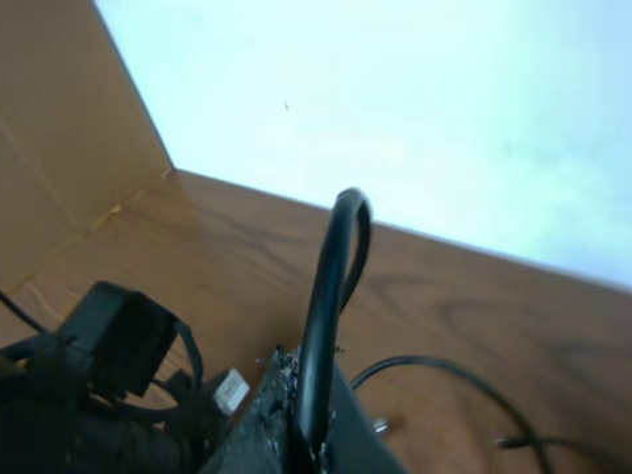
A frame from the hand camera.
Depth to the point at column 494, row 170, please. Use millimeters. 451
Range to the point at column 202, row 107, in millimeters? 668
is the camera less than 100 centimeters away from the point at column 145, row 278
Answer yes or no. Yes
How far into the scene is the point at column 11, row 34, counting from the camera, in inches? 22.8
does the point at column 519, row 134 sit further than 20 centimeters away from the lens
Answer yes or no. Yes
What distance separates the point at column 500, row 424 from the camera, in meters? 0.375
